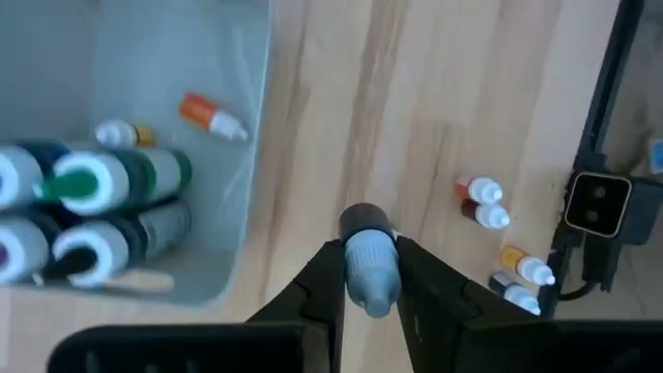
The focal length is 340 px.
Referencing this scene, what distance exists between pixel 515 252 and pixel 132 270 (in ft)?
0.859

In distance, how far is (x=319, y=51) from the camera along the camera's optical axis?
0.238m

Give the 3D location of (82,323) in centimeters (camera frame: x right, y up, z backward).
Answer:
(-19.8, -10.5, -26.0)

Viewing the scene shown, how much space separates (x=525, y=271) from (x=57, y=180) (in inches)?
11.00

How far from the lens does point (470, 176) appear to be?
9.93 inches

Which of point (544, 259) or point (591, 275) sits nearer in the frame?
point (591, 275)

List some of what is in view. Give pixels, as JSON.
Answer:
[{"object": "clear tray", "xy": [224, 271]}]

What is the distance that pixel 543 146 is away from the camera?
25.8 cm

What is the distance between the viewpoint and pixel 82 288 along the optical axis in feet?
0.565

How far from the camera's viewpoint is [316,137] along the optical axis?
0.812ft

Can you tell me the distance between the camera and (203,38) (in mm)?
231

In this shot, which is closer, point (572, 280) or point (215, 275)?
point (215, 275)

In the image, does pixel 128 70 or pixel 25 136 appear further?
pixel 128 70

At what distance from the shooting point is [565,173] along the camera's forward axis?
0.862 feet

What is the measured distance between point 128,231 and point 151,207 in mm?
35

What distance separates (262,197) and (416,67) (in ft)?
0.486

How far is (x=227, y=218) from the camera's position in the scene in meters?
0.251

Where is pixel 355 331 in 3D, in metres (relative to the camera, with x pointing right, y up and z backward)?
(0.018, -0.115, -0.274)
